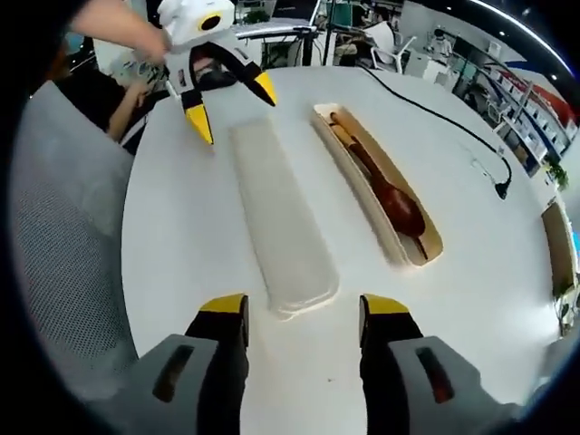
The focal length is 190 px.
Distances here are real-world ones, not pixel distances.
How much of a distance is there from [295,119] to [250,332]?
27.4 centimetres

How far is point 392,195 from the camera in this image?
0.574 feet

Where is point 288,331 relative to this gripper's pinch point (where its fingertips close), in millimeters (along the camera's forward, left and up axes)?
(1, 20, -37)

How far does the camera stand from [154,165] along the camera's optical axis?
0.21m

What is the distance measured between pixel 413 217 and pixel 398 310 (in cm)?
10.9

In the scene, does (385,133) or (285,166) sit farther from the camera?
(385,133)

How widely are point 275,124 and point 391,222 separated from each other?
0.20 meters

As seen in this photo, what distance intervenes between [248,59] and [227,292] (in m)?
0.26

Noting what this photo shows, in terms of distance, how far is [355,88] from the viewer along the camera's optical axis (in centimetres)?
35.7

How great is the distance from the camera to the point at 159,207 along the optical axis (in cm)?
17.4

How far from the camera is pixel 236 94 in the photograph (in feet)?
1.01

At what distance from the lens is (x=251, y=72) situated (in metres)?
0.18

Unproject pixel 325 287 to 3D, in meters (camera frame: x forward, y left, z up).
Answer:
(0.149, -0.022, -0.062)

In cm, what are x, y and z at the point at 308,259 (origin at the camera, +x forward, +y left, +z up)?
(16.0, -0.8, -4.0)

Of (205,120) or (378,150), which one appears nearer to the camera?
(205,120)

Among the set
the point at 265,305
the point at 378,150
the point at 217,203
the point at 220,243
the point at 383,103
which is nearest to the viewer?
the point at 265,305

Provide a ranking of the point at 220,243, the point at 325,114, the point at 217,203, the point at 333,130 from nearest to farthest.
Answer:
the point at 220,243 → the point at 217,203 → the point at 333,130 → the point at 325,114

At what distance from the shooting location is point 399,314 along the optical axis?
0.247ft

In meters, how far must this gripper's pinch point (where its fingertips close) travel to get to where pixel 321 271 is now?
0.03

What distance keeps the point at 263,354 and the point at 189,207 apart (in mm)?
156

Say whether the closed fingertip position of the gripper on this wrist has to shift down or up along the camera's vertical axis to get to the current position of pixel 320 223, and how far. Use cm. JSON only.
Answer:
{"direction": "up", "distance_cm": 4.6}

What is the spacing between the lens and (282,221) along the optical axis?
0.579 ft

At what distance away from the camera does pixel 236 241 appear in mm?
163

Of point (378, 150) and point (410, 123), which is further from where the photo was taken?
point (410, 123)

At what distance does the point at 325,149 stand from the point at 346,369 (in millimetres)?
237

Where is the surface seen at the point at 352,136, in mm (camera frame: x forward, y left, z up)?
(232, -69, 101)

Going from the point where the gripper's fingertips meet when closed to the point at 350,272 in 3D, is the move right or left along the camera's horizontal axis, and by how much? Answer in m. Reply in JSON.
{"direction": "right", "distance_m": 0.033}
